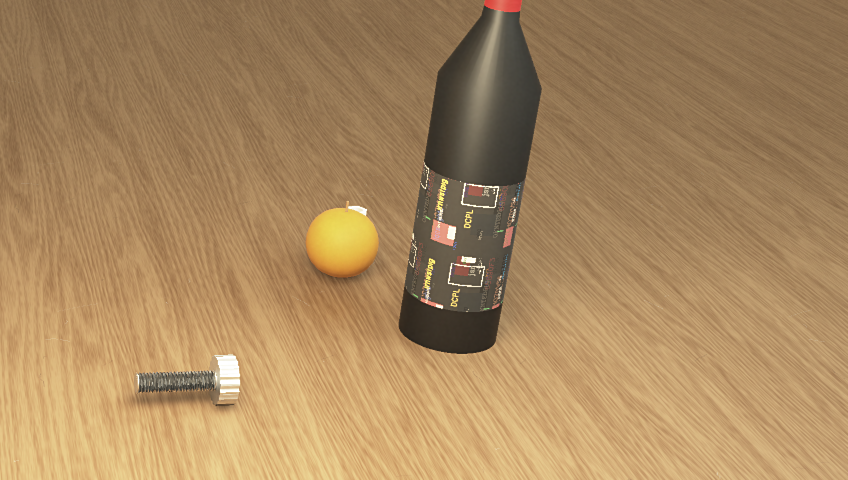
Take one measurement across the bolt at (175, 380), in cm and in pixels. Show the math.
Physical span ≈ 7.7 cm
Edge pixels: (134, 380), (238, 380)
Apparent span = 238 − 134 = 104 px
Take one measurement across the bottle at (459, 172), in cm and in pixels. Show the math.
Physical span ≈ 8.6 cm
Edge pixels: (423, 166), (524, 183)
Apparent span = √((524 − 423)² + (183 − 166)²) = 102 px
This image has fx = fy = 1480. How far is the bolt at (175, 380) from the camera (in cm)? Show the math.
Depth = focal length × physical span ÷ apparent span = 1480 × 7.7 ÷ 104 = 109.6 cm
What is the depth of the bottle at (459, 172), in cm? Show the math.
Depth = focal length × physical span ÷ apparent span = 1480 × 8.6 ÷ 102 = 124.8 cm
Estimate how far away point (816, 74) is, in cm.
251.7
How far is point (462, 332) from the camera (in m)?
1.27
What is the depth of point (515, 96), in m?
1.20
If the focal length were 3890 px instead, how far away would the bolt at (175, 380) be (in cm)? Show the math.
Depth = focal length × physical span ÷ apparent span = 3890 × 7.7 ÷ 104 = 288.0 cm
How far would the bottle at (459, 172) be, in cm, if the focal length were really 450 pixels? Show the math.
Depth = focal length × physical span ÷ apparent span = 450 × 8.6 ÷ 102 = 37.9 cm
